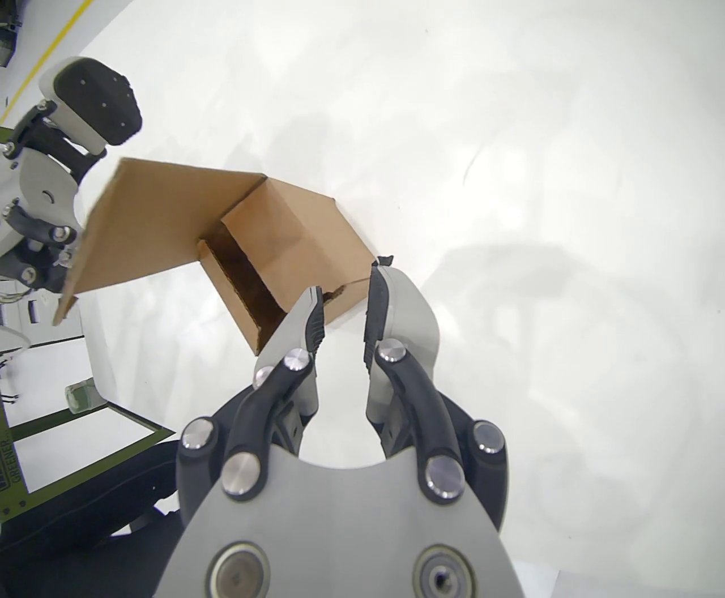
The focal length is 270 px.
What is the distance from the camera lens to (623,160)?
0.14 metres

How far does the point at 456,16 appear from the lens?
6.49 inches

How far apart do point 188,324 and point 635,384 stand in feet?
1.39

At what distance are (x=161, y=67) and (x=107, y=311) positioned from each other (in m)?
0.37

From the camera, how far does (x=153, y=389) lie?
1.319 ft

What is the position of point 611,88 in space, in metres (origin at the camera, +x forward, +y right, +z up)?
(0.136, 0.151, 0.115)

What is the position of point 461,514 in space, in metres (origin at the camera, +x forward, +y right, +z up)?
(0.050, 0.022, -0.044)

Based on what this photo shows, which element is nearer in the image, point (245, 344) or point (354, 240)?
point (354, 240)

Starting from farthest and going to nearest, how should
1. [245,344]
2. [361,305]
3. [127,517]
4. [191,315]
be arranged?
[127,517], [191,315], [245,344], [361,305]

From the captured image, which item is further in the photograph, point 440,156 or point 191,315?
point 191,315

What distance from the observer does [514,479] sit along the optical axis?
18.9 cm

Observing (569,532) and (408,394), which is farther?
(569,532)

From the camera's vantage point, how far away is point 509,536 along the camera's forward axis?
19.6cm

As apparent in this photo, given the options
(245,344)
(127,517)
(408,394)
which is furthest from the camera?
(127,517)

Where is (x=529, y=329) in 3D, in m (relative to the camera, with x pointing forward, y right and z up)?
(0.174, 0.120, -0.027)

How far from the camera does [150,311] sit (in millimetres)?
374

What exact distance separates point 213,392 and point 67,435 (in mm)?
3563

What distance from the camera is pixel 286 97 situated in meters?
0.23

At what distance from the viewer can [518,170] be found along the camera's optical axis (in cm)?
16.4

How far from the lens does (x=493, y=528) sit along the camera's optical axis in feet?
0.16

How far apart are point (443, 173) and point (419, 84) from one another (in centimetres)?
6.5

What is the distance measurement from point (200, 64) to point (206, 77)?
1.9cm

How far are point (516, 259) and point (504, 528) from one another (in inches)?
8.28
